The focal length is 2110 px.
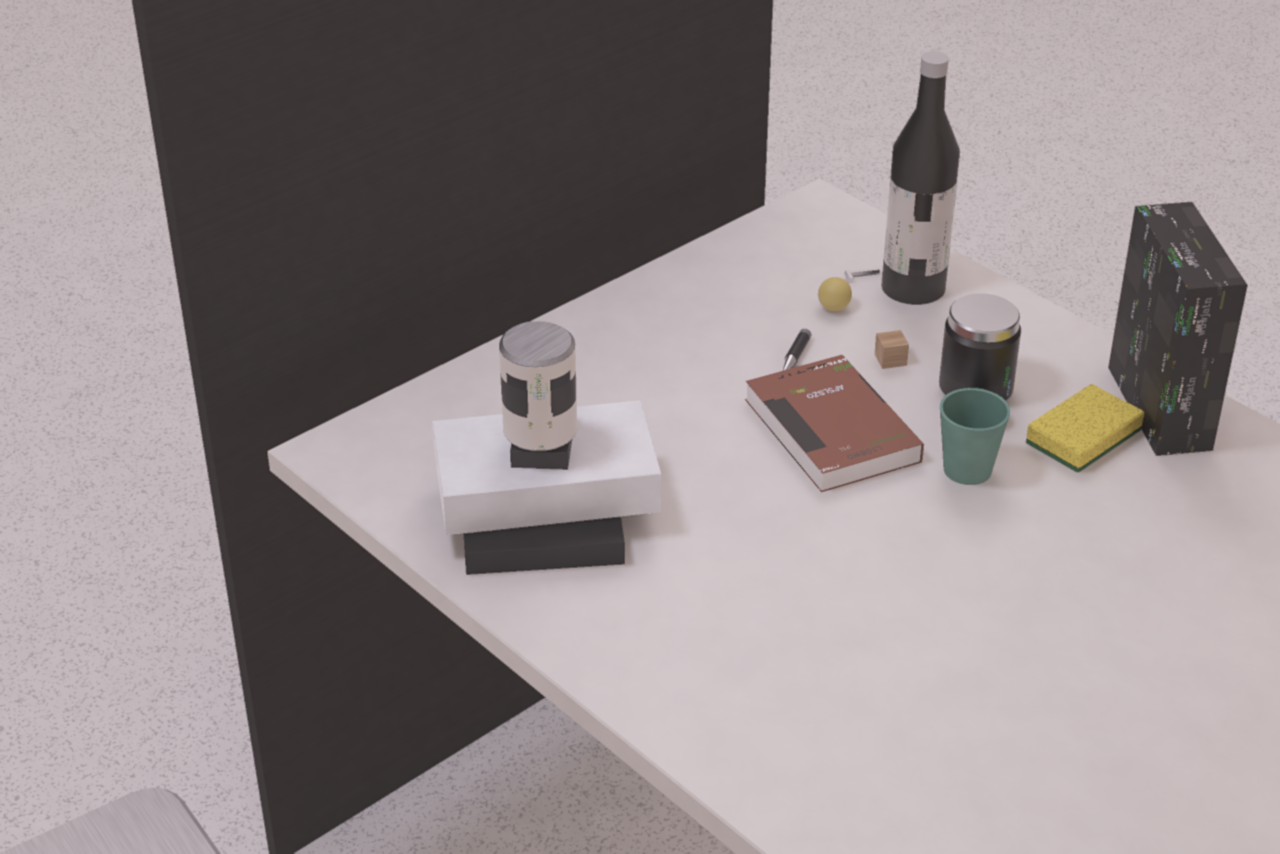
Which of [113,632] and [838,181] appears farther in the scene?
[838,181]

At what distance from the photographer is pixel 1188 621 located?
2.030 meters

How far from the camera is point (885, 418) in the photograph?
2243 mm

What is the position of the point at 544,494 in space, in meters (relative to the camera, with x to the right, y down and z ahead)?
(-0.094, 0.066, 2.075)

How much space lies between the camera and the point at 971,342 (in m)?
2.249

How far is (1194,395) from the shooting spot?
218.9 centimetres

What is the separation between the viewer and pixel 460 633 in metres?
2.790

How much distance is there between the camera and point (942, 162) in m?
2.347

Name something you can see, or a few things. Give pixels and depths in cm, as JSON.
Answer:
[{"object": "book", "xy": [833, 423], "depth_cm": 223.6}, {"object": "box", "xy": [1176, 327], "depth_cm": 214.1}]

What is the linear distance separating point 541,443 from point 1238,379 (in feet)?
6.231

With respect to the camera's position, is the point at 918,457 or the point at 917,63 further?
the point at 917,63

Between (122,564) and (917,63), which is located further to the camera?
(917,63)

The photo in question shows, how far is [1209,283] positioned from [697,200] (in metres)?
0.791

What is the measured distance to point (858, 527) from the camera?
214.1cm

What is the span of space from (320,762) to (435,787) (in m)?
0.204

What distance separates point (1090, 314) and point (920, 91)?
59.86 inches

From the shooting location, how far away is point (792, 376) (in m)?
2.303

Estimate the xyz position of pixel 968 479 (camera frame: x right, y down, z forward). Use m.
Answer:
(0.341, 0.054, 2.189)
